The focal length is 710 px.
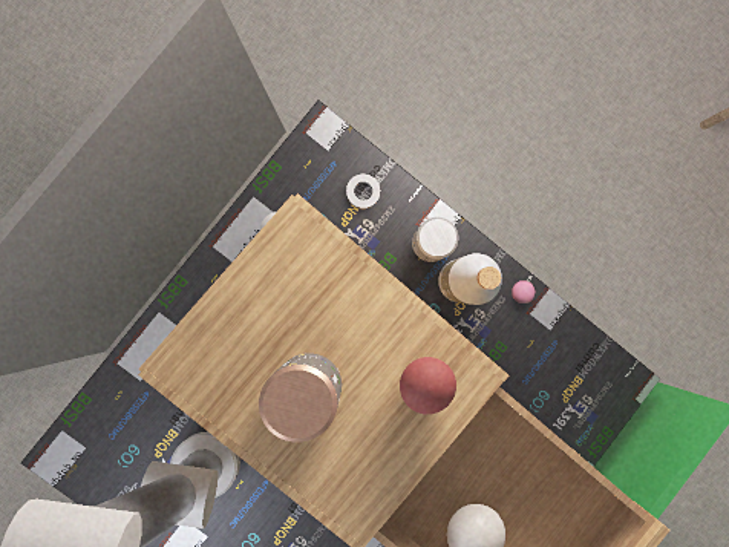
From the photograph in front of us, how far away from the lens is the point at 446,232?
111.4 cm

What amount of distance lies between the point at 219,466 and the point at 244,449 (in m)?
0.478

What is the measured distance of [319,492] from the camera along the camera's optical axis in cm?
72.8

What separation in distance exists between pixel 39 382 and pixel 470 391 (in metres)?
1.691

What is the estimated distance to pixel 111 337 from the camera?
6.645ft

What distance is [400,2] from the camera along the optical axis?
210.3cm

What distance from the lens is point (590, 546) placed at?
817 millimetres

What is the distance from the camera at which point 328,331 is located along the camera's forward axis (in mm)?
732

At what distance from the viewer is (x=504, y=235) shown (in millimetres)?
2085

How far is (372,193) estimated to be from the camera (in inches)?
47.98

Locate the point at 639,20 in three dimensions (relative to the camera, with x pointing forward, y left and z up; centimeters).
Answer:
(210.0, -83.1, 76.4)

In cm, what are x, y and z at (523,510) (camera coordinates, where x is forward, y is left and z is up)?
(82.1, -18.8, -28.2)

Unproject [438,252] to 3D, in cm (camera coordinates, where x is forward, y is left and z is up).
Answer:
(111.3, -11.8, 3.3)

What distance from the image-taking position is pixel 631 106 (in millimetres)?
2093
